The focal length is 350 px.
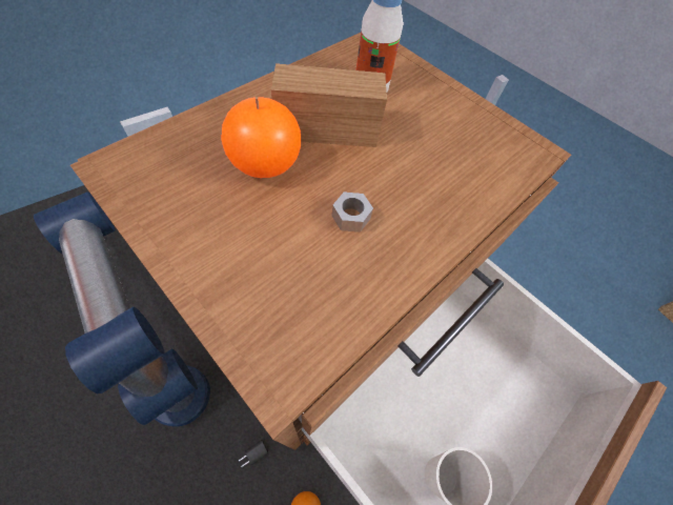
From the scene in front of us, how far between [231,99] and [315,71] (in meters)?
0.117

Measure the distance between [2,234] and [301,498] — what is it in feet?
3.500

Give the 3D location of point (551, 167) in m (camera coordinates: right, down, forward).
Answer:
(0.238, -0.094, 0.389)

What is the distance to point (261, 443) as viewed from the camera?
767 mm

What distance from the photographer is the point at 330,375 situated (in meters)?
0.261

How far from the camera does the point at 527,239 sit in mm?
2107

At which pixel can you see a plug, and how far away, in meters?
(256,452), 0.758 meters

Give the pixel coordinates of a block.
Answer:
(332,103)

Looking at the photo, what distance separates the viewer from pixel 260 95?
16.21 inches

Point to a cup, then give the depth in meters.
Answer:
(460, 478), 0.488 meters

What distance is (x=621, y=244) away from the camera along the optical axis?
7.029ft

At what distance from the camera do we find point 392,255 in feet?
1.040

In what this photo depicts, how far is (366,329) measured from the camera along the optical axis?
0.920ft

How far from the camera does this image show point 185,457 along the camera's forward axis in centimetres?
76.2

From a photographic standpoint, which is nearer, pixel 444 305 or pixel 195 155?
pixel 195 155

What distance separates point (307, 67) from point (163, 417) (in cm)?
76.8

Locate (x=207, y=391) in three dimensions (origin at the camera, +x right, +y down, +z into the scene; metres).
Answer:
(-0.295, 0.319, 0.804)

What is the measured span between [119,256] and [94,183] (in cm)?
76.3

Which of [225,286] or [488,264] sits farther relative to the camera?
[488,264]

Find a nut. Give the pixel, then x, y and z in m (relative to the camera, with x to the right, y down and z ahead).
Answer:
(351, 204), at (0.014, -0.045, 0.334)

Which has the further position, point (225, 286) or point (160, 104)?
point (160, 104)
